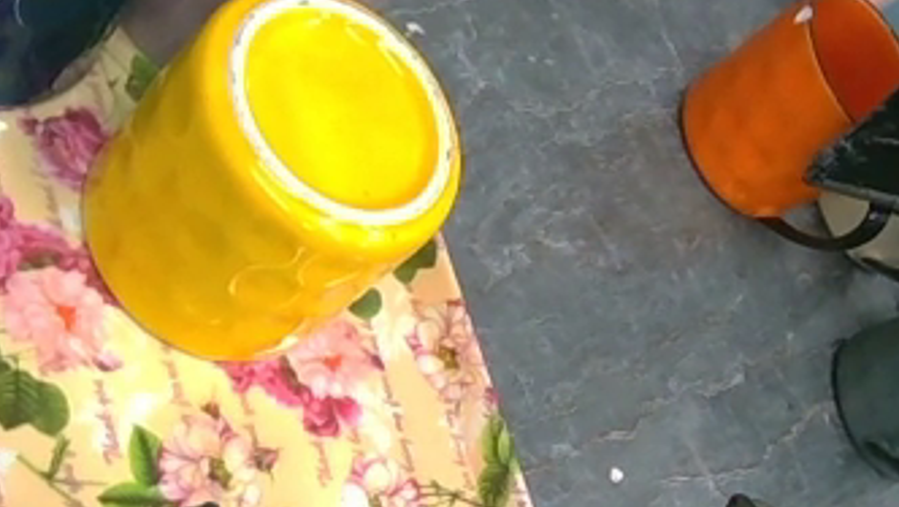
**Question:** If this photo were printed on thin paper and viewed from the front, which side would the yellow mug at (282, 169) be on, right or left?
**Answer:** Left.

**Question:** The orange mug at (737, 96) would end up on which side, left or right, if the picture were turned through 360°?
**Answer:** Right.

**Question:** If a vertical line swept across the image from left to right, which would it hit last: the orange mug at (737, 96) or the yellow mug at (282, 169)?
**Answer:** The orange mug.

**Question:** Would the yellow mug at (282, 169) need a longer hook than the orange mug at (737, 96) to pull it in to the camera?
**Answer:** No.

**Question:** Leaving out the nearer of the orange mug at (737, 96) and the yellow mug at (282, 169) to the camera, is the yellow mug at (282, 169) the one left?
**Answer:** No.

